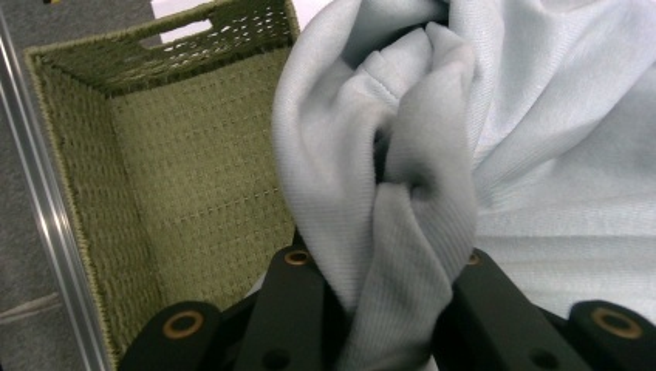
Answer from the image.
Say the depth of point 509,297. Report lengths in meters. 0.065 meters
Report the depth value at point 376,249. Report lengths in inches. 2.8 inches
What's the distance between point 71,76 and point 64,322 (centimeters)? 104.0 centimeters
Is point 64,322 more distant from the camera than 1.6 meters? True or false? False
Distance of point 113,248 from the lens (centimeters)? 35.0 centimeters
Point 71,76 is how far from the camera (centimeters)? 36.6 centimeters
